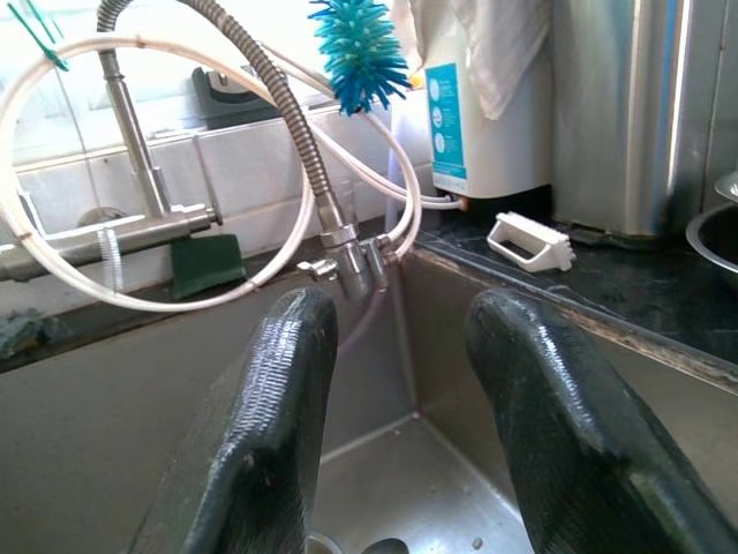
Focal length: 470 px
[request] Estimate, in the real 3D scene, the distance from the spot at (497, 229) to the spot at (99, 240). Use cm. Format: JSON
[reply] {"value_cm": 31.3}
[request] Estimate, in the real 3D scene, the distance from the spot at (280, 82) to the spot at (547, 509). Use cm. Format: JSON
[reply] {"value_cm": 29.0}
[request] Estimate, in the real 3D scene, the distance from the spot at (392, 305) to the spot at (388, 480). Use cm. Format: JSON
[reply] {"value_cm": 17.7}
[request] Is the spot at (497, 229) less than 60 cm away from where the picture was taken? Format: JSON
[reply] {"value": true}
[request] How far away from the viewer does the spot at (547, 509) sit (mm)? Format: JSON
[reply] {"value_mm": 68}
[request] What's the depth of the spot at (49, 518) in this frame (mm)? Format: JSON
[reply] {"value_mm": 384}
